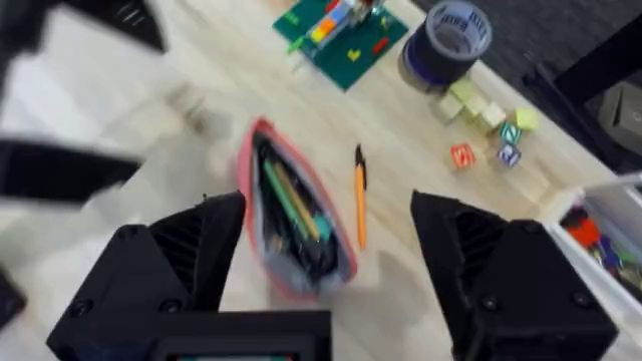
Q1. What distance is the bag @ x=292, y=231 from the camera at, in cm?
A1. The camera is 47.1 cm from the bag @ x=292, y=231.

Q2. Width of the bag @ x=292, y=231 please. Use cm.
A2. I'd estimate 10.2 cm.

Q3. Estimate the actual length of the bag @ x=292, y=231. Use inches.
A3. My estimate is 8.8 in.

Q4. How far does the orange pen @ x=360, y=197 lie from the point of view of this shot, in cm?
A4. About 51.6 cm from the camera.

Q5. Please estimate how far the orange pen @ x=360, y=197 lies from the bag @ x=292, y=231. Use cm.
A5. Roughly 11.0 cm in a straight line.

